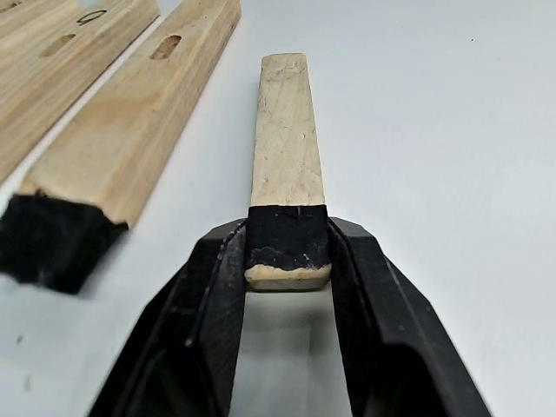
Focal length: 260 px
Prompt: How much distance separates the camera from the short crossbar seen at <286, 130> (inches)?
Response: Roughly 4.7in

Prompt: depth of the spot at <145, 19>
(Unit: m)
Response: Roughly 0.231m

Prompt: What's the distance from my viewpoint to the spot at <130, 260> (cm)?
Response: Roughly 10.1cm

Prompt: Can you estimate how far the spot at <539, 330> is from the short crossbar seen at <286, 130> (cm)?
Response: Roughly 11.9cm

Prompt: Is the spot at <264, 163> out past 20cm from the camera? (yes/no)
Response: No

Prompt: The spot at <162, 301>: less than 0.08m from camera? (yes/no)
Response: Yes

